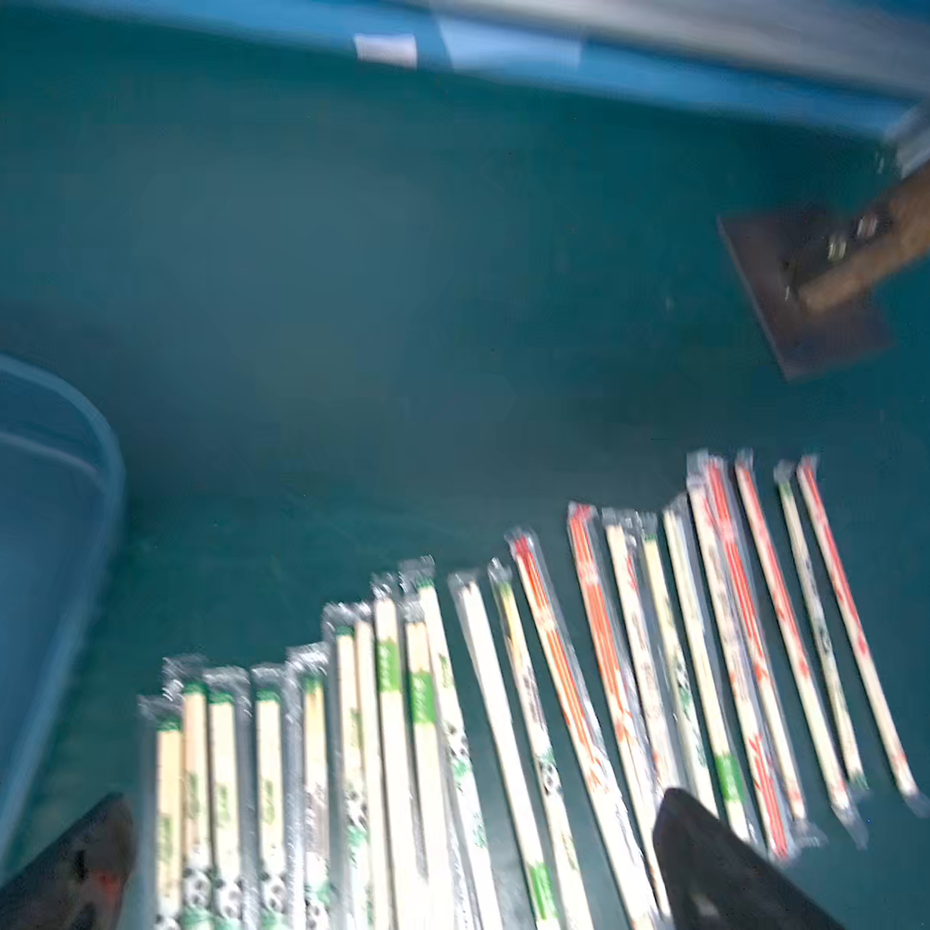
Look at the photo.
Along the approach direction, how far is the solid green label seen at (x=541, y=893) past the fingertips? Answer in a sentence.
The along-axis distance from the fingertips to the solid green label seen at (x=541, y=893) works out to 9.5 centimetres.
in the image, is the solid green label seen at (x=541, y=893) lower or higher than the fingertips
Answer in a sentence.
The solid green label seen at (x=541, y=893) is lower in the image.
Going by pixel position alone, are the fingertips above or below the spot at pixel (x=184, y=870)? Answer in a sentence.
In the photo, the fingertips are above the spot at pixel (x=184, y=870).
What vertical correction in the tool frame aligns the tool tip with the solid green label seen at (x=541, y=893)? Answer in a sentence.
Aligning the fingers with the solid green label seen at (x=541, y=893), as seen in the wrist camera, takes a vertical move of 22.7 centimetres down.
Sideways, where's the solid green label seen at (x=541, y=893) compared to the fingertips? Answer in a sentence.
Taken left-right from the claw, the solid green label seen at (x=541, y=893) is located 7.9 centimetres right.
